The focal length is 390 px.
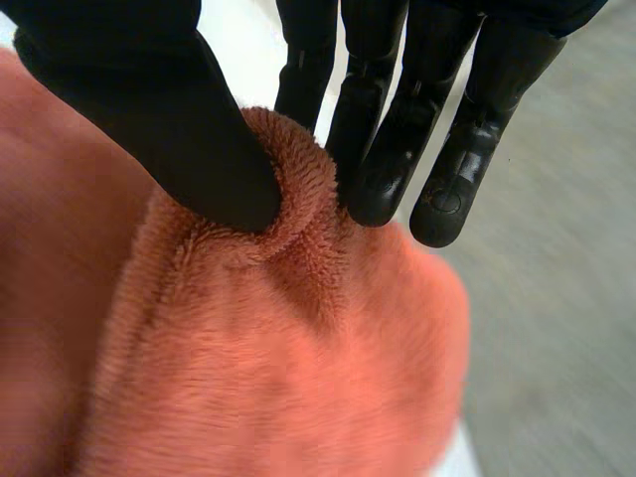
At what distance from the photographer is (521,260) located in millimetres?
625

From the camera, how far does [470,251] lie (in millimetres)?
675

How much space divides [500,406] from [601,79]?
56.3 cm

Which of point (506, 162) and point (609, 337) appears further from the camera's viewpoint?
point (506, 162)

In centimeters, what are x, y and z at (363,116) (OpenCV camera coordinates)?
(1.8, -4.4, 14.6)

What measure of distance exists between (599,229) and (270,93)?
51.9 cm

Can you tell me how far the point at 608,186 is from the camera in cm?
59.3

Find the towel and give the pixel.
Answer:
[277, 377]

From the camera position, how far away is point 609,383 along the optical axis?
1.685ft

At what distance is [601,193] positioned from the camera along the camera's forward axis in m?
0.595

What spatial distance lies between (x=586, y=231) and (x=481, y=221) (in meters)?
0.155

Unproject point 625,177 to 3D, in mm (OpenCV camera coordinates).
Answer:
(470, -88, 585)

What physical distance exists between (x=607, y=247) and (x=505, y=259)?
13.8cm

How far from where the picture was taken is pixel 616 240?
56.4cm

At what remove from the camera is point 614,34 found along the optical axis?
26.41 inches

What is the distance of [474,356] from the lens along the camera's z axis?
61.4cm

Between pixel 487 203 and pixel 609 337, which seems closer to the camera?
pixel 609 337
